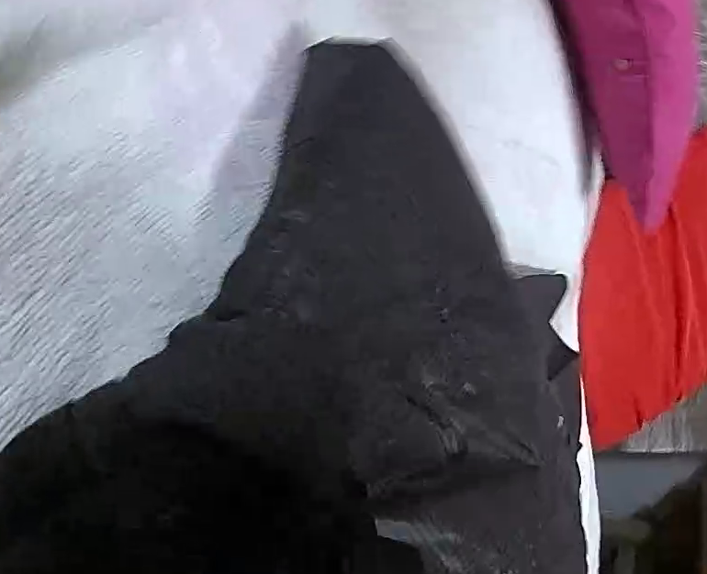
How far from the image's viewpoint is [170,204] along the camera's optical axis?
5.37 inches

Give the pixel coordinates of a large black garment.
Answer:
(378,291)

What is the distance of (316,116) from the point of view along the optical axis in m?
0.19

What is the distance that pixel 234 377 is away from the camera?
0.398 feet

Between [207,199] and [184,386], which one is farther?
[207,199]

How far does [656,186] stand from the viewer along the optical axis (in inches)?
15.03

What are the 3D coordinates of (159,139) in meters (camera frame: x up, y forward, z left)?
(0.039, 0.136, 0.049)

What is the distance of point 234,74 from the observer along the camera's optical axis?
16.7 centimetres

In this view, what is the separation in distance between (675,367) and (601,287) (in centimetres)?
22.1

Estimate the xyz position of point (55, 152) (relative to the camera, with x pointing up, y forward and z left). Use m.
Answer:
(0.031, 0.109, 0.064)

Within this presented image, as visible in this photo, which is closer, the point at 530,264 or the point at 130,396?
the point at 130,396

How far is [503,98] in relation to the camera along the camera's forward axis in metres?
0.37

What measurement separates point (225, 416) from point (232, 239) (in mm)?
57

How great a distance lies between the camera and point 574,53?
0.39m

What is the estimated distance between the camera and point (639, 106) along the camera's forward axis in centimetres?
35.2

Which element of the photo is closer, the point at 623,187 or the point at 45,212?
the point at 45,212

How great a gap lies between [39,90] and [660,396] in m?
0.86

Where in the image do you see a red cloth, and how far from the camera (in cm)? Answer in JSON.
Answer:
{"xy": [663, 309], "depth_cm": 70.4}

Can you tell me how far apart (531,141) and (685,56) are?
0.492 ft
